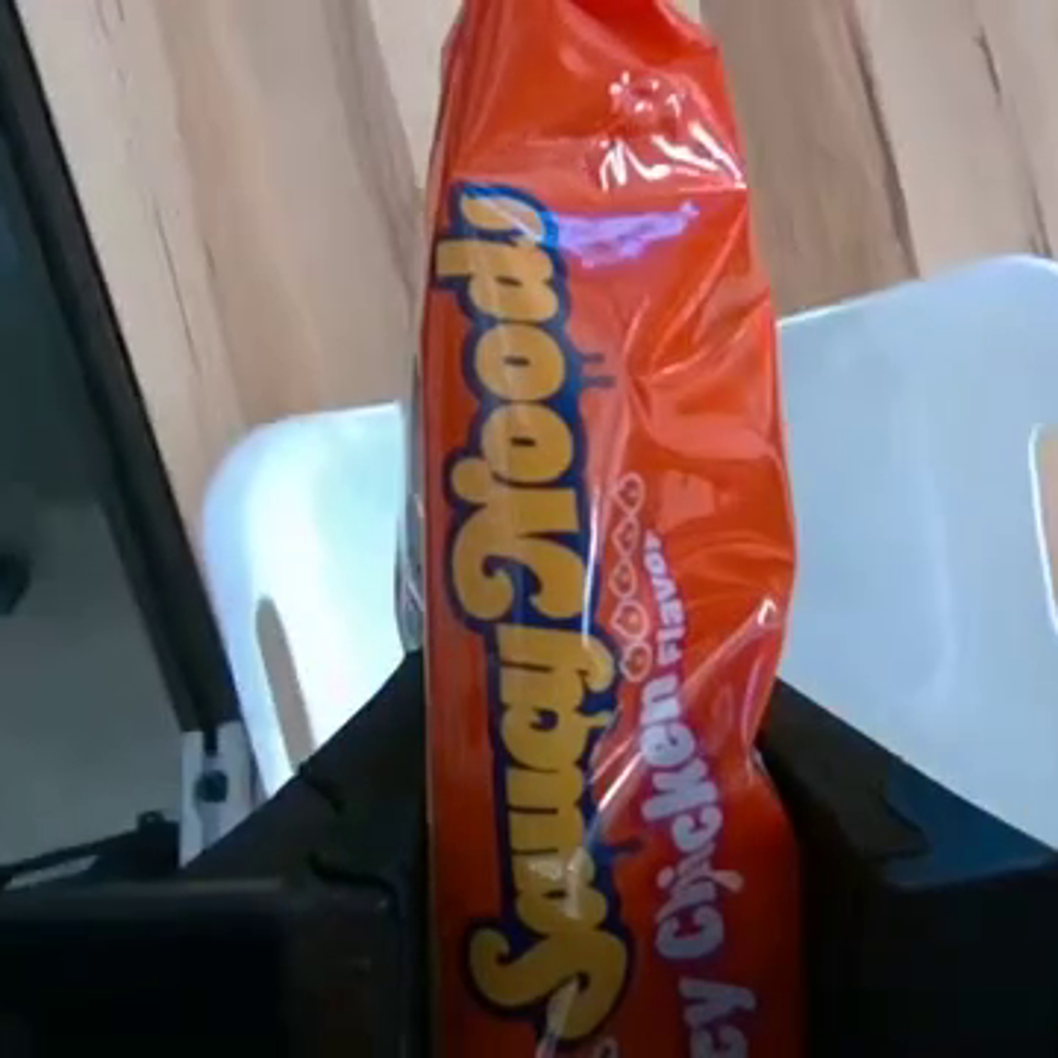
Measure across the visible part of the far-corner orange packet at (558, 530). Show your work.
True size ≈ 3.0 cm
Edges: (424, 533), (788, 525)
Size in the image = √((788 - 424)² + (533 - 525)²) = 364 px
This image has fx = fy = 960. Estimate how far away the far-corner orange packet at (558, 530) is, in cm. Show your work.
Depth = focal length × true size / size in the image = 960 × 3.0 / 364 = 7.9 cm
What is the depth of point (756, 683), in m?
0.074
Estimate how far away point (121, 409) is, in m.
0.281
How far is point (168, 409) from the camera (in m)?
0.281
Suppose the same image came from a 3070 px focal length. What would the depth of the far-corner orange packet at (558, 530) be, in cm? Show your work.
Depth = focal length × true size / size in the image = 3070 × 3.0 / 364 = 25.3 cm
